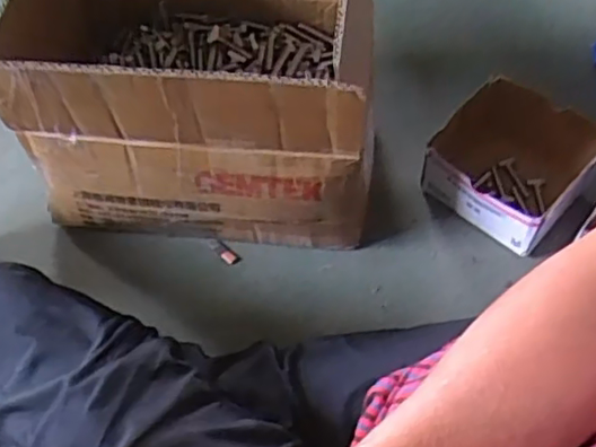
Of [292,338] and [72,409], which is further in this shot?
[292,338]

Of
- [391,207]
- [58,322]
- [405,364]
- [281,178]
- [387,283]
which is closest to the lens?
[405,364]

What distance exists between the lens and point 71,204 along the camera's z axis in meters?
0.744

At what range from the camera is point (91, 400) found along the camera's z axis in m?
0.412

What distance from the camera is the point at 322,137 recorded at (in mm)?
614

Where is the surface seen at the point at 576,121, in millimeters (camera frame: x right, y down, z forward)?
(309, -113, 775)

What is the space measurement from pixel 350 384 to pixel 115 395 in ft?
0.496

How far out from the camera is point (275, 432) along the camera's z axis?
44.3cm

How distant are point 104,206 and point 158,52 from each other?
18.5 centimetres

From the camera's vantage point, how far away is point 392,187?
83.6cm

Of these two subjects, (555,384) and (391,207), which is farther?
(391,207)

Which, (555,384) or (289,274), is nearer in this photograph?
(555,384)

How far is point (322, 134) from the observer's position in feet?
2.009

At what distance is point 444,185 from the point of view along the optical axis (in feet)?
2.552

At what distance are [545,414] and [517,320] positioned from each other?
0.153 ft

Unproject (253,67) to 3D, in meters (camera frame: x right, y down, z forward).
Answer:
(-0.049, -0.173, 0.769)

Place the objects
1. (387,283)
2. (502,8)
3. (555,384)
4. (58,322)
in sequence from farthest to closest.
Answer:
(502,8)
(387,283)
(58,322)
(555,384)

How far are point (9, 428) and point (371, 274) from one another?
0.417m

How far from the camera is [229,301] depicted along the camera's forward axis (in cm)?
74.6

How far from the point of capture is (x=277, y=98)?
0.558 metres

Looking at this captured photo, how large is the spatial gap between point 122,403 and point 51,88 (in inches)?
11.65

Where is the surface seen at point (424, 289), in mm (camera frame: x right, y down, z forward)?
(138, 72, 755)

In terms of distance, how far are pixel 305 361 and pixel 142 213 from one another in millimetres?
319
